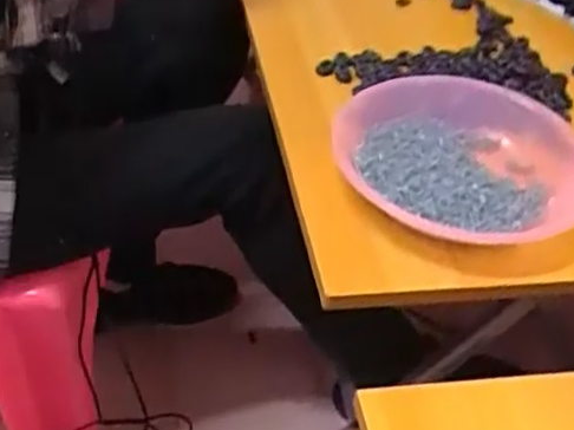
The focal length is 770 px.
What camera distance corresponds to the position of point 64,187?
735mm

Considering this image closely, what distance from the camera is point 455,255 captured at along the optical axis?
22.56 inches

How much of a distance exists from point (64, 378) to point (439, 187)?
18.10 inches

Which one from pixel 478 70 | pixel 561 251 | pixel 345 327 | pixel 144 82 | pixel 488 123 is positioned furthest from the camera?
pixel 345 327

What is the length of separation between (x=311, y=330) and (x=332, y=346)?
37mm

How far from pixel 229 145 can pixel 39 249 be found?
0.754 ft

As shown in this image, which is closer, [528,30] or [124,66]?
[528,30]

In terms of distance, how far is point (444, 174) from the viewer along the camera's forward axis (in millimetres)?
605

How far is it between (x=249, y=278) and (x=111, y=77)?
0.395 metres

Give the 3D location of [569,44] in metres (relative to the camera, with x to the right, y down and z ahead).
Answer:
(0.278, -0.168, 0.783)

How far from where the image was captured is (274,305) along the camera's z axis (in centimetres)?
118.1

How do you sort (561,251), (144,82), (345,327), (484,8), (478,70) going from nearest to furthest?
(561,251) < (478,70) < (484,8) < (144,82) < (345,327)

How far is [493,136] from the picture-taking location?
64.6 cm

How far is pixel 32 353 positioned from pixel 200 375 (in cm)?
33.0

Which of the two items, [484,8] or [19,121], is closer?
[19,121]

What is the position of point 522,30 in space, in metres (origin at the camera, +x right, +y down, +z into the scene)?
(0.236, -0.185, 0.794)

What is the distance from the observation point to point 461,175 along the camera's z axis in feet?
1.982

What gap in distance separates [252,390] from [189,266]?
195 millimetres

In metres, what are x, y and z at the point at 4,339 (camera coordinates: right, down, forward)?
(-0.278, 0.123, 0.746)

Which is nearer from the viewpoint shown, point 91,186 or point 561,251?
point 561,251

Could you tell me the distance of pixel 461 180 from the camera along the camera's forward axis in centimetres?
59.7

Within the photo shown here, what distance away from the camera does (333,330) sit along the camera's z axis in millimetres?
1045

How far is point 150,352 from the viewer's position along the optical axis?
41.35 inches
